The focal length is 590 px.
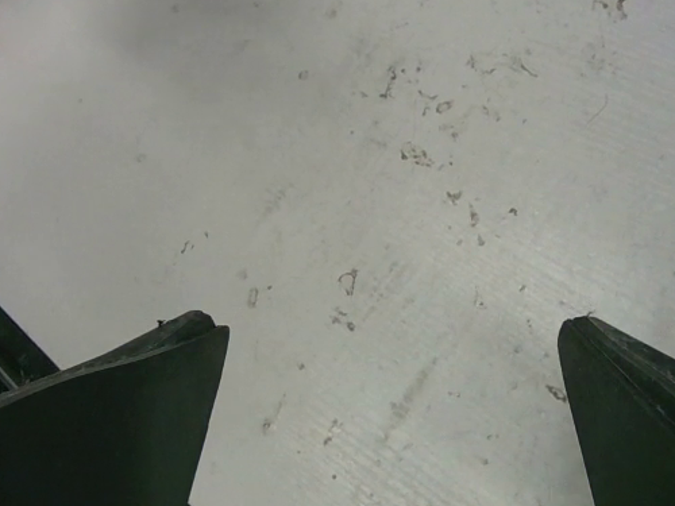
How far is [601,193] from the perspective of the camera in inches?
10.86

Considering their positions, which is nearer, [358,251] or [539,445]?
[539,445]

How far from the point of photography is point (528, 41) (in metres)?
0.32

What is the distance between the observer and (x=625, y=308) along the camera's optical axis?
0.26 metres

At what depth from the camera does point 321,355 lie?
314 millimetres

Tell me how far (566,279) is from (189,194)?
0.24m

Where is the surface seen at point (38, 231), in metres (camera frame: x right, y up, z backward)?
(-0.207, 0.015, -0.432)

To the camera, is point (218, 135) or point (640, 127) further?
point (218, 135)

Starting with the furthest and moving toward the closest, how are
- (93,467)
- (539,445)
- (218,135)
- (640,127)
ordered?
(218,135) → (640,127) → (539,445) → (93,467)

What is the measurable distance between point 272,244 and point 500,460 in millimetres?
173

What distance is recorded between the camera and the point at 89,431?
91mm

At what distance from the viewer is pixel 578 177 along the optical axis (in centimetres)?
28.3

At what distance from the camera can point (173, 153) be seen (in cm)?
40.2

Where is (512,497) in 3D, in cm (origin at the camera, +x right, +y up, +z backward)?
(7.8, -10.9, -25.4)

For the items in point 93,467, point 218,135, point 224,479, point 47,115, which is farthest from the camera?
point 47,115

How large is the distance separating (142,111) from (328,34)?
14.5 cm

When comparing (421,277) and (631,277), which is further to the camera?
(421,277)

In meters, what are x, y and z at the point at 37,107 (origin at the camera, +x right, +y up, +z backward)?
(-0.229, 0.112, -0.476)

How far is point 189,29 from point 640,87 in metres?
0.31

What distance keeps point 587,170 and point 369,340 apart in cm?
14.1

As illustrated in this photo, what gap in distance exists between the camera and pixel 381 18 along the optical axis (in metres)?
0.36

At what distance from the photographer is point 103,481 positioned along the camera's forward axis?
3.75 inches

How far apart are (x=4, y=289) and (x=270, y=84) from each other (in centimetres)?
23.3
